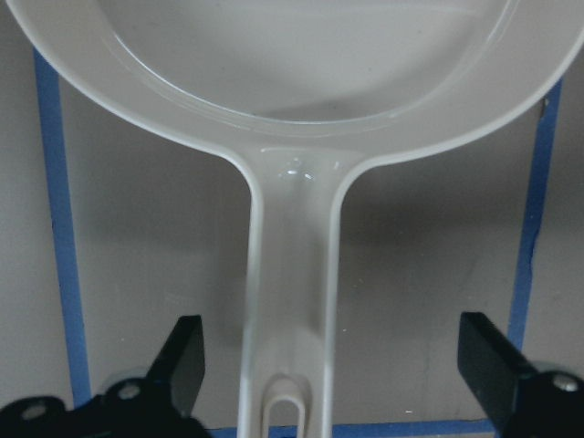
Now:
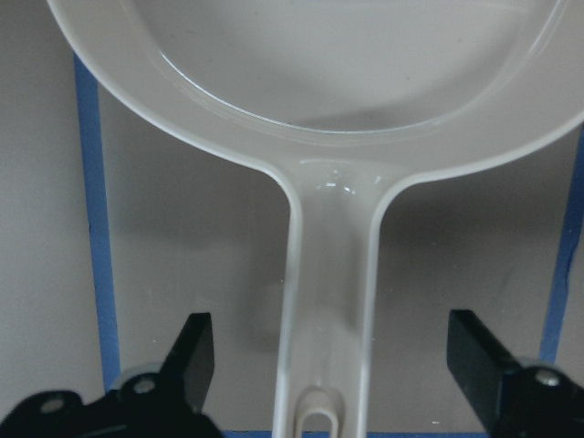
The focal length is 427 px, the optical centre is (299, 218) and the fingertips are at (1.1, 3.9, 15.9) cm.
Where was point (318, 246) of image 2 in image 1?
[279, 234]
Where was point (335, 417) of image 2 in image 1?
[302, 404]
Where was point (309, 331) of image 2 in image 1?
[274, 321]
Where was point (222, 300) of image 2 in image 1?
[191, 296]
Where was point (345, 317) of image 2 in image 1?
[309, 306]
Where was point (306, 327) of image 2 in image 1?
[270, 317]
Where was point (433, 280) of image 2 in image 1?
[401, 271]
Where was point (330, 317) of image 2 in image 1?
[294, 306]
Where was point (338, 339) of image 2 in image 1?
[302, 328]
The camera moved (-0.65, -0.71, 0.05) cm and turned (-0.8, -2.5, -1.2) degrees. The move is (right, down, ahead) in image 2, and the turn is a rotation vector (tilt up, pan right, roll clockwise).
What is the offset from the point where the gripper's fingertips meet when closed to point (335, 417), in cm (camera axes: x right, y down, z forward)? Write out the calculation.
Match in image 1: (302, 404)
Lens distortion: small
Corrected for the turn = (302, 404) rotated by (0.8, 2.5, 1.2) degrees = (317, 397)
Shift in y = 397 − 417 = -20 px
Pixels from centre = 397 − 218 = 179 px
Depth = (focal length × move down − pixels from centre × move ahead) / shift = (427 × (-0.71) − 179 × 0.05) / (-20) = (-303.17 − 8.95) / (-20) = -312.12 / (-20) = 15.6 cm
Right of the camera = (x − centre x) × depth / focal length = (335 − 299) × 15.6 / 427 = 1.3 cm
Down from the camera = (y − centre y) × depth / focal length = (417 − 218) × 15.6 / 427 = 7.3 cm
From the fingertips = (right, down, depth) − fingertips = (1.3, 7.3, 15.6) − (1.1, 3.9, 15.9) = (0.2, 3.4, -0.3) cm
Between the fingers? no
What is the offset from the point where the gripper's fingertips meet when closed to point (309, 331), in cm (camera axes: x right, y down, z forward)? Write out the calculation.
Match in image 1: (274, 321)
Lens distortion: small
Corrected for the turn = (274, 321) rotated by (0.8, 2.5, 1.2) degrees = (291, 314)
Shift in x = 291 − 309 = -18 px
Pixels from centre = 291 − 299 = -8 px
Depth = (focal length × move right − pixels from centre × move ahead) / shift = (427 × (-0.65) − (-8) × 0.05) / (-18) = (-277.55 − (-0.4)) / (-18) = -277.15 / (-18) = 15.4 cm
Right of the camera = (x − centre x) × depth / focal length = (309 − 299) × 15.4 / 427 = 0.4 cm
Down from the camera = (y − centre y) × depth / focal length = (331 − 218) × 15.4 / 427 = 4.1 cm
From the fingertips = (right, down, depth) − fingertips = (0.4, 4.1, 15.4) − (1.1, 3.9, 15.9) = (-0.7, 0.2, -0.5) cm
Between the fingers? yes
